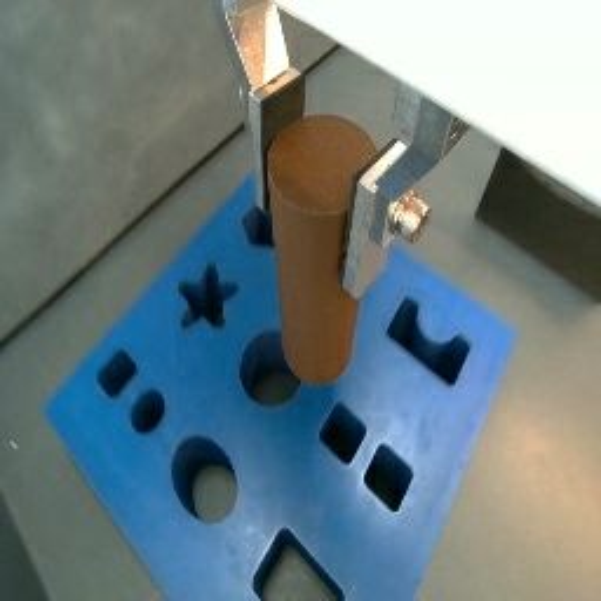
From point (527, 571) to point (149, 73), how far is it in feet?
1.432

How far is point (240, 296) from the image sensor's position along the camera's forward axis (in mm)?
272

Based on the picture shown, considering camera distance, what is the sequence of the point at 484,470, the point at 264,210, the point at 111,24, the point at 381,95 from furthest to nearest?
the point at 381,95 → the point at 111,24 → the point at 484,470 → the point at 264,210

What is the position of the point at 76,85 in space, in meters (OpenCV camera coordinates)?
(-0.193, -0.145, 0.323)

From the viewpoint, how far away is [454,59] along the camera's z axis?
70 mm

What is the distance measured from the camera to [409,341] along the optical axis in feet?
0.919

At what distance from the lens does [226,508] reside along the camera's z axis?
10.24 inches

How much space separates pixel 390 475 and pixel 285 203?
0.170 m

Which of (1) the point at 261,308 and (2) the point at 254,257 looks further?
(2) the point at 254,257

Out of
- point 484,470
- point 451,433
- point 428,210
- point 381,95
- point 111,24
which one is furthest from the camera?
point 381,95

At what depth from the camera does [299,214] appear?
12.8 cm

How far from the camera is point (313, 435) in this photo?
0.226m

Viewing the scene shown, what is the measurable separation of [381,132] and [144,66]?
25.7 cm

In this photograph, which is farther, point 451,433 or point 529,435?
point 529,435

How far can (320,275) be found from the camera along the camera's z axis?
146 mm

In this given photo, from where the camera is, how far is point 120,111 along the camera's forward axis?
13.72 inches

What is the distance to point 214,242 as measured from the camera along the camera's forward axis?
0.294 metres

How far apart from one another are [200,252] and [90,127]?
15.1cm

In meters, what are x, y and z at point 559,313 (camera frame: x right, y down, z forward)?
(0.230, 0.007, 0.314)

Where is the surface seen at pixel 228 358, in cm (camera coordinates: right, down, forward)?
(-4.4, 2.8, 25.1)

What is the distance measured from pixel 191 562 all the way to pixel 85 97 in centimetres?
30.7

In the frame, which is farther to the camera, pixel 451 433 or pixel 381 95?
pixel 381 95

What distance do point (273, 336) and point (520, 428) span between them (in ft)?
0.633
